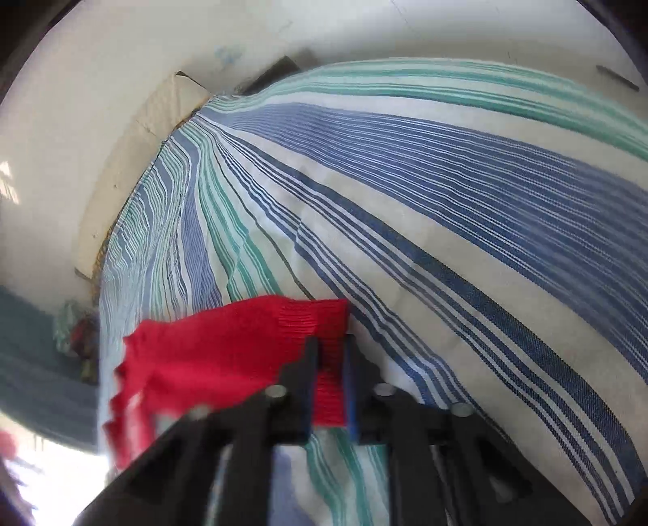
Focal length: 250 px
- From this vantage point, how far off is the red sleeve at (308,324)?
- About 127 mm from the camera.
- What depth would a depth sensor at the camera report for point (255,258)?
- It's about 190 mm away.
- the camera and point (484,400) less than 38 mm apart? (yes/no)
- no
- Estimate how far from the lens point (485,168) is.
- Roughly 79 mm.
